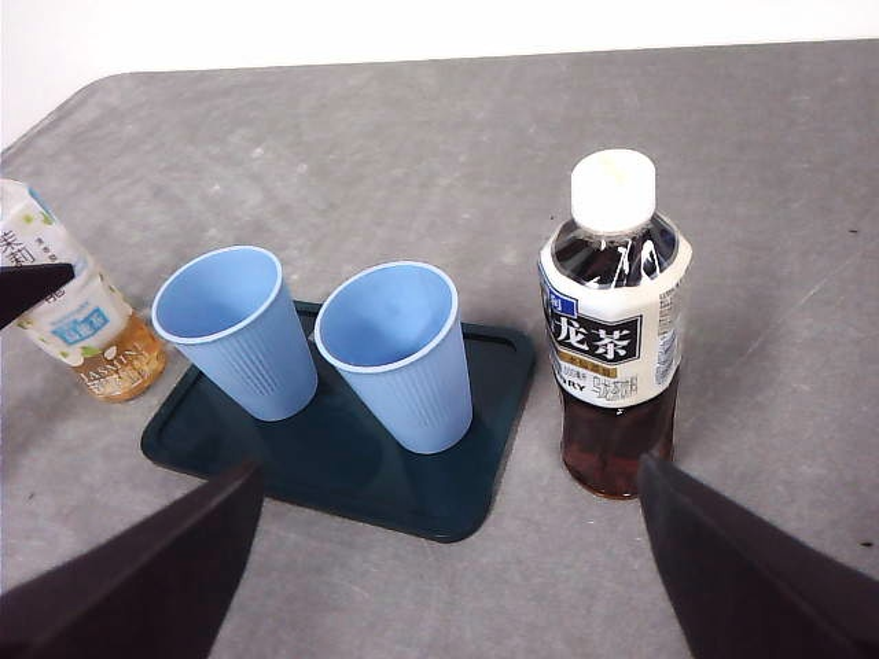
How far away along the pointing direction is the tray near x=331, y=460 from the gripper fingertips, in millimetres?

246 mm.

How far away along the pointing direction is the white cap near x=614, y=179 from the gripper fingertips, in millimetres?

128 mm.

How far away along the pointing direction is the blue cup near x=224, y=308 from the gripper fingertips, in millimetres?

296 mm.

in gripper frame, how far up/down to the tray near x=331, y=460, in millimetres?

159 mm down.

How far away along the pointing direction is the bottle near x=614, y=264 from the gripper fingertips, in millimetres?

125 mm.

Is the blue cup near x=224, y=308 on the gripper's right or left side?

Left.

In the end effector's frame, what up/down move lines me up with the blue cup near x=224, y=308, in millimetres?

69 mm down.

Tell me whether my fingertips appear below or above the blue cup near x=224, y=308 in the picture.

Below.

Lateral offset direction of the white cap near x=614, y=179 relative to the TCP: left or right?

Right.

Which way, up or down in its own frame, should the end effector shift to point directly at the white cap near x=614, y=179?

Up.

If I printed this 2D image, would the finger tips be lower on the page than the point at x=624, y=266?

Yes.

